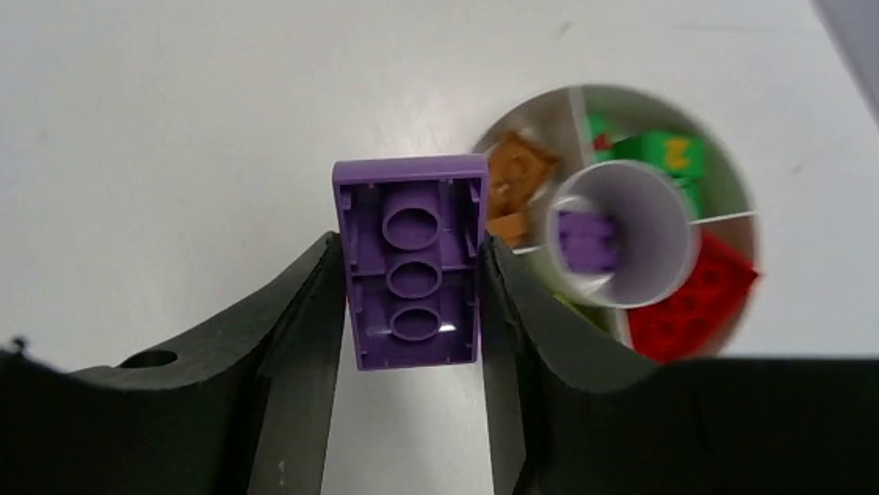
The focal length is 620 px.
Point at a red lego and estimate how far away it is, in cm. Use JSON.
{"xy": [676, 328], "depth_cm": 28.0}
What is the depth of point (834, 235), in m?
0.378
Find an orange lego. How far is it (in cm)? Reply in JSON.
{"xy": [522, 165], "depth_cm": 28.0}
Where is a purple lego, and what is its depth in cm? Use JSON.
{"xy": [411, 212], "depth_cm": 13.5}
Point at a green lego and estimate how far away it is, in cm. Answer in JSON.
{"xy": [676, 152], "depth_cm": 28.9}
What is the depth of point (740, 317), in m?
0.282
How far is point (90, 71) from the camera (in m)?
0.369
